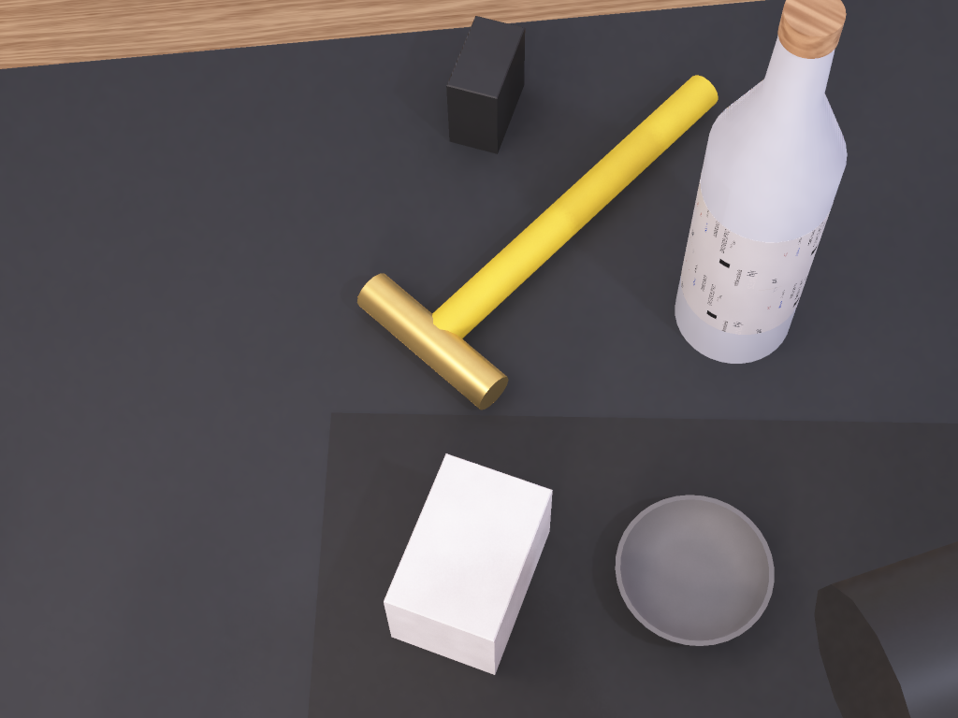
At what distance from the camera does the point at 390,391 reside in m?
0.987

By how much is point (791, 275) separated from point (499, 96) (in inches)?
9.47

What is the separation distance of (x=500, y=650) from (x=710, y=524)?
0.500 feet

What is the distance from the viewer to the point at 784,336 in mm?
990

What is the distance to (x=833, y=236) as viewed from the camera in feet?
3.392

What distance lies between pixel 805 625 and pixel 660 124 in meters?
0.353

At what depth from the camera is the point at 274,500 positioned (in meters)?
0.953

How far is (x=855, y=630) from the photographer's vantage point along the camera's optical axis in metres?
0.531

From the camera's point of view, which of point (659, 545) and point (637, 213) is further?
point (637, 213)

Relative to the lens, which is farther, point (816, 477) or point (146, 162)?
point (146, 162)

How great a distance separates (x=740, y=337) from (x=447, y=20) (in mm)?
1058

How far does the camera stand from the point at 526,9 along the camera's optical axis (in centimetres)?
192.0

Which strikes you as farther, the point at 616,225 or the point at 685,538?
the point at 616,225

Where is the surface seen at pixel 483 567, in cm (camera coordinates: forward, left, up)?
(85.9, -0.2, -11.7)

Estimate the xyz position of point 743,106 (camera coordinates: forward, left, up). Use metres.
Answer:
(0.815, -0.140, 0.134)

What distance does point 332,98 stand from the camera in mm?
1093

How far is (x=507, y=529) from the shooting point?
2.851 feet

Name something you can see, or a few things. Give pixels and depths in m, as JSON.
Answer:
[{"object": "bottle", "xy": [764, 195], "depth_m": 0.823}, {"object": "bowl", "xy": [694, 570], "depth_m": 0.923}]
